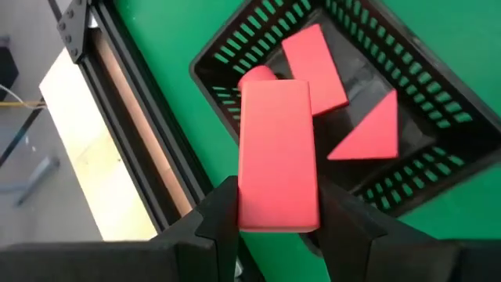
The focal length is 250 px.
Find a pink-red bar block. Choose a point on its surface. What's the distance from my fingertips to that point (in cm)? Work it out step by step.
Where the fingertips would meet: at (276, 187), depth ≈ 11.0 cm
Pink-red bar block: at (277, 165), depth ≈ 9.6 cm
Ahead = object depth − fingertip depth = 9.6 − 11.0 = -1.4 cm
Right of the fingertips ≈ -0.1 cm
Down from the fingertips ≈ -1.1 cm
Straight-line distance = √(ahead² + right² + down²) = √((-1.4)² + (-0.1)² + (-1.1)²) = 1.8 cm
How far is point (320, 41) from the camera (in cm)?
15.6
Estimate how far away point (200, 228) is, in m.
0.062
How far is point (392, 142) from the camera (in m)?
0.140
